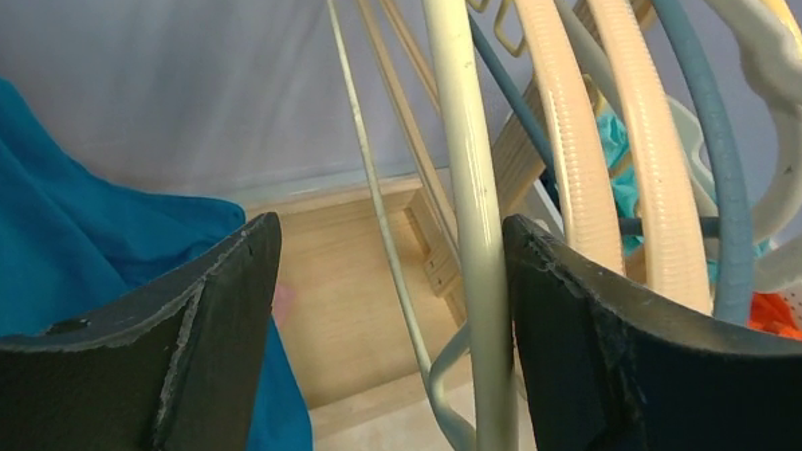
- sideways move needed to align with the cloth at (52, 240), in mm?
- 236 mm to the left.
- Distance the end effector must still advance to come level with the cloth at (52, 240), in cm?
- 10.6 cm.
